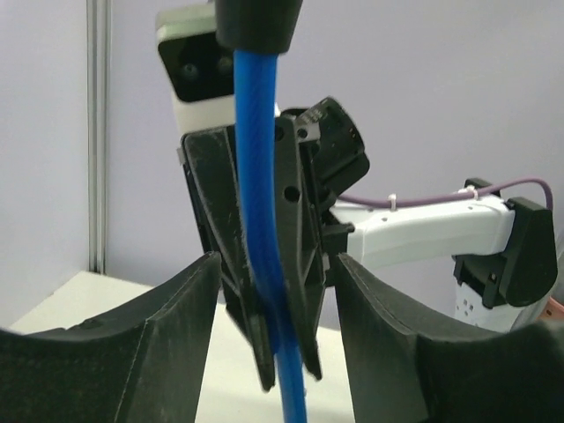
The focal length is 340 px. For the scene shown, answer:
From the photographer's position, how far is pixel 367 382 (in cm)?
9.4

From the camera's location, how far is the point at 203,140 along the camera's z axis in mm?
168

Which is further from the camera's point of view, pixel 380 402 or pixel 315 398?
pixel 315 398

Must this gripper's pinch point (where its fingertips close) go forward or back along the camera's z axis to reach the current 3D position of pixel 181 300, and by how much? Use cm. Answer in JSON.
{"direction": "back", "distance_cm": 5.6}

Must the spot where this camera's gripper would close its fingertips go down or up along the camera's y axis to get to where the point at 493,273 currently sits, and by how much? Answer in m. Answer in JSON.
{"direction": "down", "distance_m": 0.044}

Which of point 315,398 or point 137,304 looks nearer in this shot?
point 137,304

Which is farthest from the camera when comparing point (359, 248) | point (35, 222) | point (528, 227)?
point (35, 222)

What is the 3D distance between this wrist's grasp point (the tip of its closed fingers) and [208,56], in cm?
10.7

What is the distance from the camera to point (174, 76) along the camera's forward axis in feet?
0.58

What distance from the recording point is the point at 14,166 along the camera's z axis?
0.56 metres

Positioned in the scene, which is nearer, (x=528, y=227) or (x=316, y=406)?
(x=528, y=227)

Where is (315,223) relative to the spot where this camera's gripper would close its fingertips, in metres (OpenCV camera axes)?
(0.021, -0.014, 0.047)

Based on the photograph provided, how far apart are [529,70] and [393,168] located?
290 mm

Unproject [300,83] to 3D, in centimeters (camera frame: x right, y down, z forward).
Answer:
(3.2, -25.7, 66.1)

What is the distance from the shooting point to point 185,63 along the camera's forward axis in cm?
17.2

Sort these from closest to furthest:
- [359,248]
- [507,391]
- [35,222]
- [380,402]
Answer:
[507,391] → [380,402] → [359,248] → [35,222]

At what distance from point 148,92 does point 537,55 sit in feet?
2.43

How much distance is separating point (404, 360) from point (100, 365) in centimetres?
5.4

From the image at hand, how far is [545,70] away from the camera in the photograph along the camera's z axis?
0.61 meters

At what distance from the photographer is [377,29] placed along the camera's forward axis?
2.010 ft

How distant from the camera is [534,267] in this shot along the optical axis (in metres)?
0.35

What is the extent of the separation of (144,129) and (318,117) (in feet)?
1.96

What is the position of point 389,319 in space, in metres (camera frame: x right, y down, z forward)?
(0.024, 0.024, 0.079)

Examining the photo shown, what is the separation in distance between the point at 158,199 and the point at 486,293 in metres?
0.68

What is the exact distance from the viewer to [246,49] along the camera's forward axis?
96 millimetres

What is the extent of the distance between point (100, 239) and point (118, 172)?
0.591 ft

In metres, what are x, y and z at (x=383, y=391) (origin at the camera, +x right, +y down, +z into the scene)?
(0.023, 0.041, 0.079)
